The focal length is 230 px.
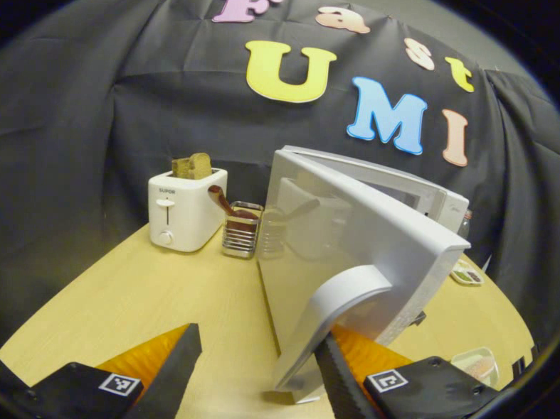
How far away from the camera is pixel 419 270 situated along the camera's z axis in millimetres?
86

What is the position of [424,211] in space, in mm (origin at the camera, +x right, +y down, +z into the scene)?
(321, -3, 430)

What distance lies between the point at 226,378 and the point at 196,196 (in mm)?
379

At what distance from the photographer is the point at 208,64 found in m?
0.67

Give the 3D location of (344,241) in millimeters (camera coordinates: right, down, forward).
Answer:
(44, 24, 151)

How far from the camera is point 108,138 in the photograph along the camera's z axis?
66.4 cm

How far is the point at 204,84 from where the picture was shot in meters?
0.70

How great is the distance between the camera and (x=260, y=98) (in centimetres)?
74.9

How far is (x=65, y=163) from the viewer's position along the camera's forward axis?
1.548 feet

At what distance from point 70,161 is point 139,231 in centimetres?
40.5

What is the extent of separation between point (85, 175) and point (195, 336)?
0.82 metres

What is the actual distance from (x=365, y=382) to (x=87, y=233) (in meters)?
0.93

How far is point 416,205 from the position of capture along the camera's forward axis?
1.396 feet

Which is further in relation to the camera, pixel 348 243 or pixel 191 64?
pixel 191 64

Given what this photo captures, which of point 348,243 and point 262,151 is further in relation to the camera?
point 262,151

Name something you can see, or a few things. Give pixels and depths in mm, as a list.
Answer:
- utensil rack [242, 228]: 493 mm
- swung-out door [358, 253]: 133 mm
- toaster [184, 207]: 438 mm

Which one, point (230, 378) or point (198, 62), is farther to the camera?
point (198, 62)

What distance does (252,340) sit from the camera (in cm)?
28.1
